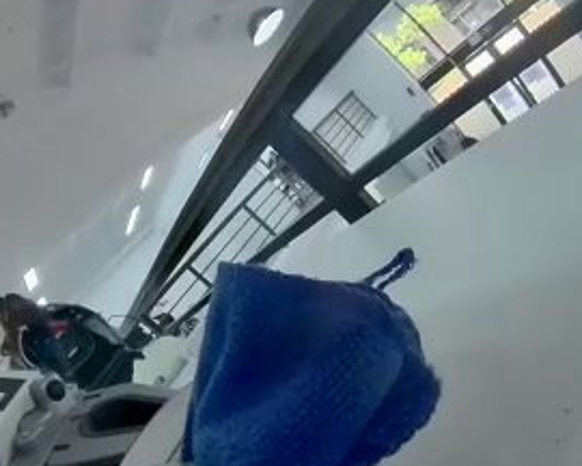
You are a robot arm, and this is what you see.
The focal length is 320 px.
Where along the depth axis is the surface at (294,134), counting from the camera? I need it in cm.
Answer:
60.7 cm
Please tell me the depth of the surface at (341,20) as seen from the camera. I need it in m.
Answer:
0.460 m
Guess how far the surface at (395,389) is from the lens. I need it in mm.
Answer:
87 mm
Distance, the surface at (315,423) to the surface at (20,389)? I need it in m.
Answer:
0.236 m
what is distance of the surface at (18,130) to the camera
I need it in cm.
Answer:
281.7 cm
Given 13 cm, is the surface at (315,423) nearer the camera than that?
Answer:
yes
